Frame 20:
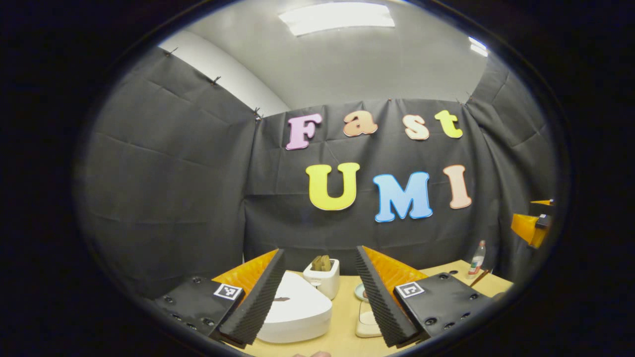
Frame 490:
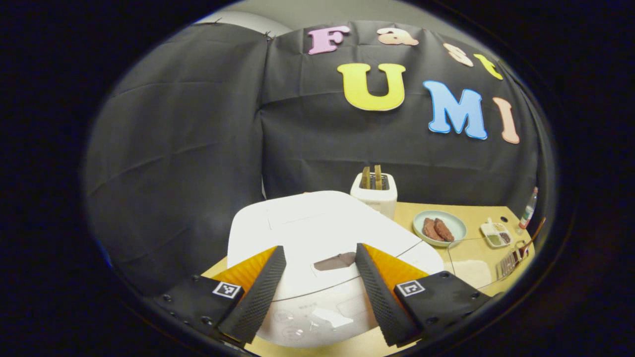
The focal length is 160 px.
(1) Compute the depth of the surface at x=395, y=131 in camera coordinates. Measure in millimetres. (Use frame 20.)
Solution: 919
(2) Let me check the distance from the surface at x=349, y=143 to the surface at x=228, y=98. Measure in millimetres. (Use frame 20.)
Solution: 1095
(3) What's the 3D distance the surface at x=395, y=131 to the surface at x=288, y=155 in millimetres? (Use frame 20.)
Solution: 788
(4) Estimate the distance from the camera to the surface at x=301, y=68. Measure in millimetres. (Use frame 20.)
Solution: 1949
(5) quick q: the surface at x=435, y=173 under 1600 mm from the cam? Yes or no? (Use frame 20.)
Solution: yes
